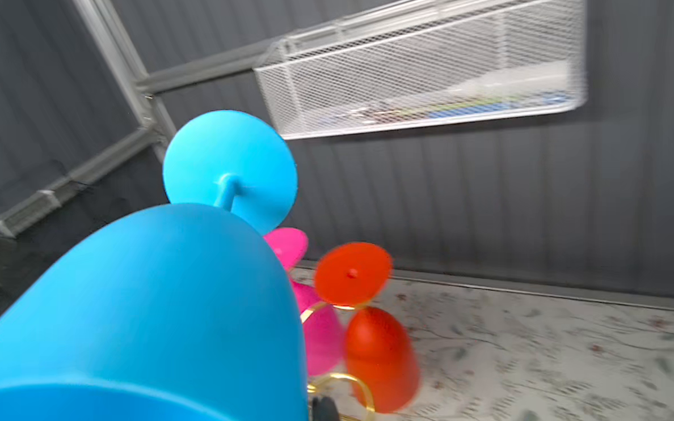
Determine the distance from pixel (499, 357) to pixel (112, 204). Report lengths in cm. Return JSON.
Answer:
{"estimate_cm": 78.5}
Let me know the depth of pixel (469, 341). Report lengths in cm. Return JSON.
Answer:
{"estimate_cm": 63.1}
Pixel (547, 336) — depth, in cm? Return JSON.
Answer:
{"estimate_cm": 60.2}
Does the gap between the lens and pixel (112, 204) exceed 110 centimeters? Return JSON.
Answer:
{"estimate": false}
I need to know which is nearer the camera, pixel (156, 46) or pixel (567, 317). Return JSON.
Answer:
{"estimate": "pixel (567, 317)"}
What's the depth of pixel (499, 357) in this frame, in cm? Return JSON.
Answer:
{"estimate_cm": 59.6}
